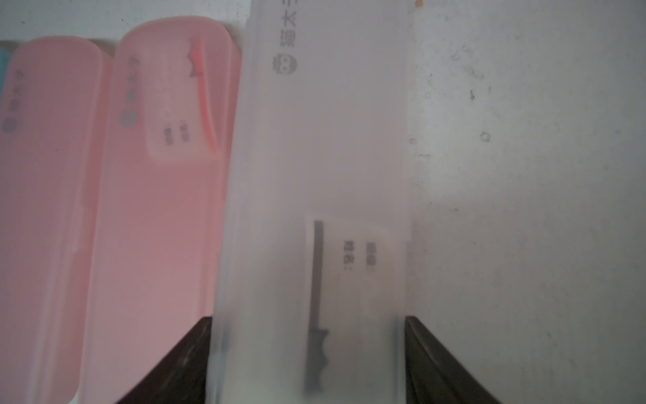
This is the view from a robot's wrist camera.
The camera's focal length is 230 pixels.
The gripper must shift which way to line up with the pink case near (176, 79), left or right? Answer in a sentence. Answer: Relative to my fingers, the pink case near (176, 79) is on my left.
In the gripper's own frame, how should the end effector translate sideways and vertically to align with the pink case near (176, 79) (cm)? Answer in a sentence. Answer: To center the pink case near (176, 79) on the tool axis, the gripper moves 8.0 cm left and 8.9 cm up.
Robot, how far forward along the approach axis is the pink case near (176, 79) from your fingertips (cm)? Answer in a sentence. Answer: The along-axis distance from the fingertips to the pink case near (176, 79) works out to 8.3 cm.
